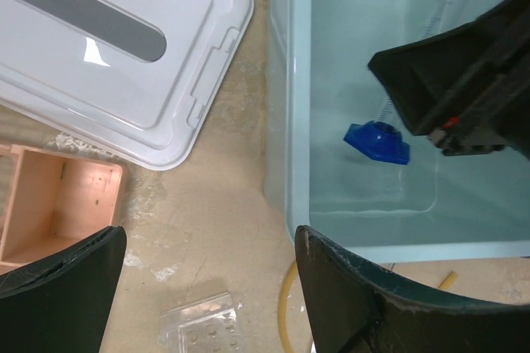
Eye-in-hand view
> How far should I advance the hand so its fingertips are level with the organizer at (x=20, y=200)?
61mm
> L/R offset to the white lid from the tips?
left by 101mm
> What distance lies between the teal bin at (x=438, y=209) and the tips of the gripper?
279mm
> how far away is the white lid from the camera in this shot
295mm
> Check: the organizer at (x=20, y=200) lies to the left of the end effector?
yes
